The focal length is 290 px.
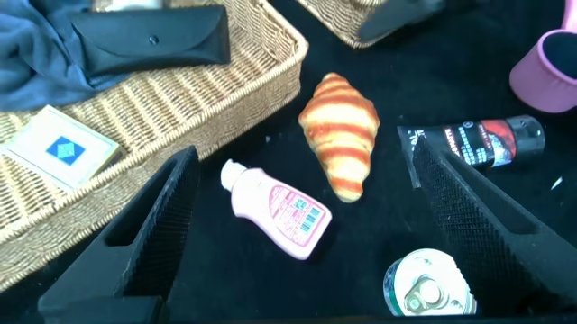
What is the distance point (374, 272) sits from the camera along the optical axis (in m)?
0.271

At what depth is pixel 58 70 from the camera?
0.314 m

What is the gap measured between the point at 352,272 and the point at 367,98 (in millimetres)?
205

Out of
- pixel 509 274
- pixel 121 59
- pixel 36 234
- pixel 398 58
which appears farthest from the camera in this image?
pixel 398 58

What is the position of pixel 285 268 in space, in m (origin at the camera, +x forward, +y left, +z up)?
(0.270, -0.002, -0.100)

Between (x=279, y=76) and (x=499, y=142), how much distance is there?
233mm

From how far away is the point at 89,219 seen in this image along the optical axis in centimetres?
26.1

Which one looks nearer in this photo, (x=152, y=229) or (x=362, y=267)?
(x=152, y=229)

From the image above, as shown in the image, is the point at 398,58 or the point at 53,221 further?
the point at 398,58

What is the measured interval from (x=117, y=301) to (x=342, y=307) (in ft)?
0.780

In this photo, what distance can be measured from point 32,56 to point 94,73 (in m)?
0.060

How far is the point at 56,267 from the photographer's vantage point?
0.865ft

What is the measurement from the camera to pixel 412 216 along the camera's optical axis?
0.970 feet

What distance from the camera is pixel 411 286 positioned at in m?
0.237

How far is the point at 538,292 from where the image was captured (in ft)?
0.209

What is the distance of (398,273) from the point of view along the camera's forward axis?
9.45 inches

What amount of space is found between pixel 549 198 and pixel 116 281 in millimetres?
405

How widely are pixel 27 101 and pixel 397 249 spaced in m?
0.418

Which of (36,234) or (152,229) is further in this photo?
(36,234)

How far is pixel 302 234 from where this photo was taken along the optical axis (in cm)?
25.5

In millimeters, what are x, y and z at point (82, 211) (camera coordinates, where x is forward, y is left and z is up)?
(245, 170, -43)

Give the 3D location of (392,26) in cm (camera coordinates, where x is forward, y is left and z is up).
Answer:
(39.3, -14.9, 18.3)

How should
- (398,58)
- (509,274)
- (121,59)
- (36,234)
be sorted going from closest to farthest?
(509,274), (36,234), (121,59), (398,58)
